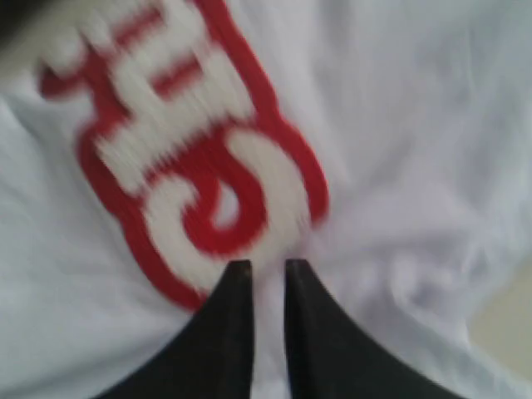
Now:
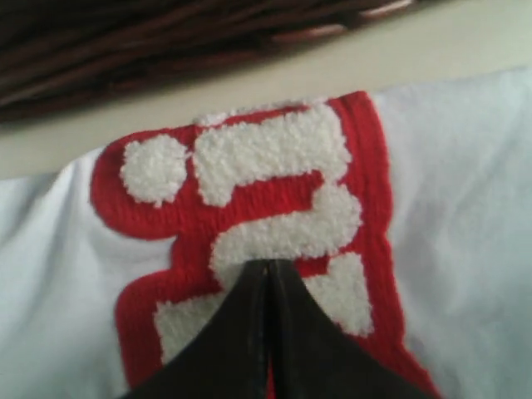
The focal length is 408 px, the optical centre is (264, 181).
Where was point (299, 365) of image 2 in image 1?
on the gripper
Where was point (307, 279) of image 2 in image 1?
[189, 89]
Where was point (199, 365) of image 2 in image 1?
on the gripper
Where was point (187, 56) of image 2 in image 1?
out of view
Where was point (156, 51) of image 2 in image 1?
out of view
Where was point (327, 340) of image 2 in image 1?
on the gripper
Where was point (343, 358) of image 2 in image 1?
on the gripper
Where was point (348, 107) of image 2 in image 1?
out of view
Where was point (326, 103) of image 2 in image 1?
out of view
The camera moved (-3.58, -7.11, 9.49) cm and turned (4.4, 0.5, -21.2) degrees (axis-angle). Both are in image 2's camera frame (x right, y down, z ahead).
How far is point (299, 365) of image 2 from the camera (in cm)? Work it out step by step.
Match in image 1: it moves with the camera, so can't triangulate
Depth by eye ≈ 6.7 cm
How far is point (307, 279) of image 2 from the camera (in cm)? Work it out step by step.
Match in image 1: (189, 89)
Lens distortion: small
With the camera's turn undone = (189, 89) rotated by (-4.4, -0.5, 21.2) degrees = (219, 100)
Parallax in y = 100 − 279 = -179 px
Pixels from centre = 100 − 181 = -81 px
Depth = (focal length × move down − pixels from centre × move ahead) / parallax = (408 × (-7.11) − (-81) × 9.49) / (-179) = (-2900.88 − (-768.69)) / (-179) = -2132.19 / (-179) = 11.9 cm
